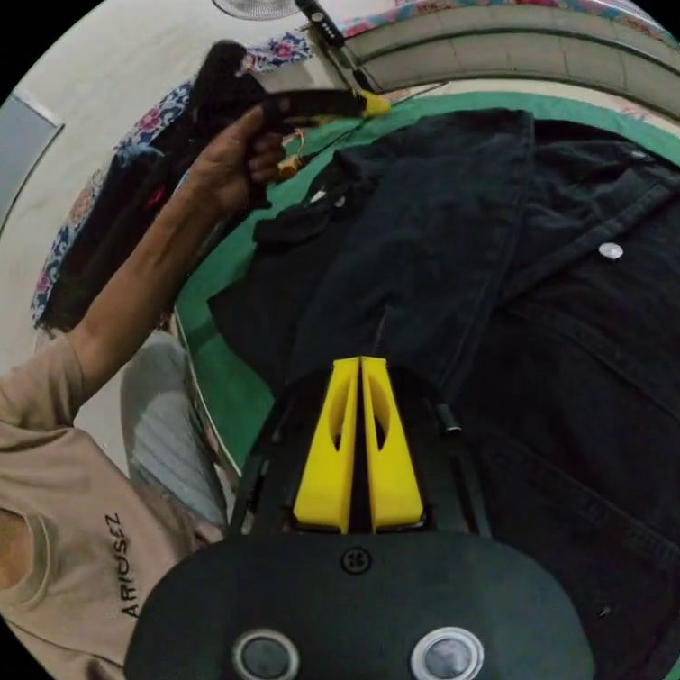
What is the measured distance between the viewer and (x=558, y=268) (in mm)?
129

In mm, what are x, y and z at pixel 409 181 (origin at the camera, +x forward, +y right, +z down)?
(244, 72, -176)

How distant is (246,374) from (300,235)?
0.18m

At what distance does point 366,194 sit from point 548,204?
8.12 inches

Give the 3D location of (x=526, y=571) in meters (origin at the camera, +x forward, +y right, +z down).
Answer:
(0.029, 0.039, 0.048)

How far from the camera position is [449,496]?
0.06m

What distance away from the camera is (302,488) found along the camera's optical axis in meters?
0.06

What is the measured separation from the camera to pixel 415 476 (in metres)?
0.06

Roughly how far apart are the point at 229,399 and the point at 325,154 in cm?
57.9

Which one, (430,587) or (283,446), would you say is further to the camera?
(283,446)

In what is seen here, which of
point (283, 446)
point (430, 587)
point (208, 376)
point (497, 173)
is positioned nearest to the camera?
point (430, 587)

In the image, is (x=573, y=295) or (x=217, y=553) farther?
(x=573, y=295)

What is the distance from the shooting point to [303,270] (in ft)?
0.92

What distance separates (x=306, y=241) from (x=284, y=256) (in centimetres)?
3.5

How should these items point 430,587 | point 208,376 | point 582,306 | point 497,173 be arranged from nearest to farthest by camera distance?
point 430,587 → point 582,306 → point 497,173 → point 208,376

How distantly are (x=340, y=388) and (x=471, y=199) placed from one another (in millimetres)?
207

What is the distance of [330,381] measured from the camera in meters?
0.10

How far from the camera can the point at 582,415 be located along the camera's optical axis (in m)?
0.09

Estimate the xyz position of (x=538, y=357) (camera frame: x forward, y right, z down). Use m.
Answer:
(0.121, 0.117, 0.007)

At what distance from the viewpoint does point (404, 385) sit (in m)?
0.10

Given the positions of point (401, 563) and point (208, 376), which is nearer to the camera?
point (401, 563)

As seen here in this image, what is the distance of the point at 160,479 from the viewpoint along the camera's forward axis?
0.28 metres

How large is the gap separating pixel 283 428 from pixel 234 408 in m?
0.21
